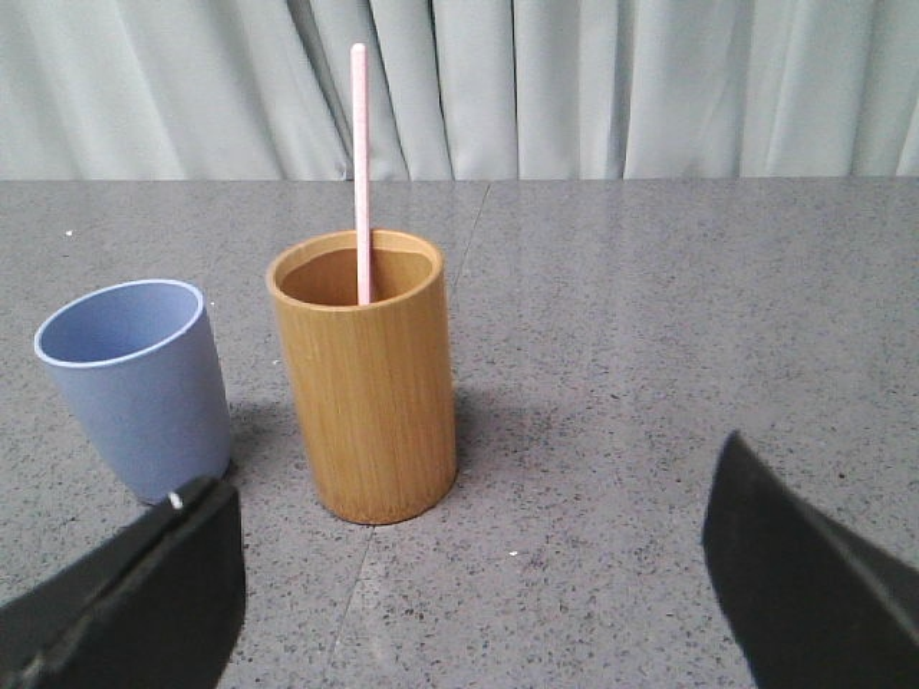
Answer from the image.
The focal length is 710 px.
If the camera had to dodge the blue cup seen at 158,373, which way should it dodge, left or right? Answer: right
Which way, leftward or rightward in the camera's view, must the pale pink chopstick seen at 359,50 be slid to knock into the blue cup seen at 158,373? Answer: leftward
